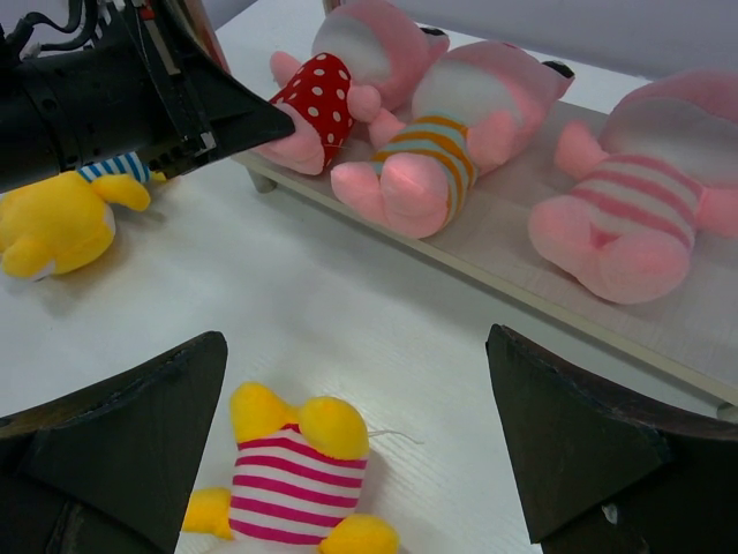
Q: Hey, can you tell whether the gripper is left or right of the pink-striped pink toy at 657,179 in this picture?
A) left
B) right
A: A)
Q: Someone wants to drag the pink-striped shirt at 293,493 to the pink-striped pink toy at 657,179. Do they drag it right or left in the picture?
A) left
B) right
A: B)
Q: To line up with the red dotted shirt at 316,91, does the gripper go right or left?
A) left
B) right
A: A)
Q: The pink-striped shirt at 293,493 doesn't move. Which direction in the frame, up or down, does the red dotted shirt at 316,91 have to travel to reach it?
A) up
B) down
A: B)
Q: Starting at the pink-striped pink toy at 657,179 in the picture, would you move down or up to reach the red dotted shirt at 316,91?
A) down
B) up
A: B)
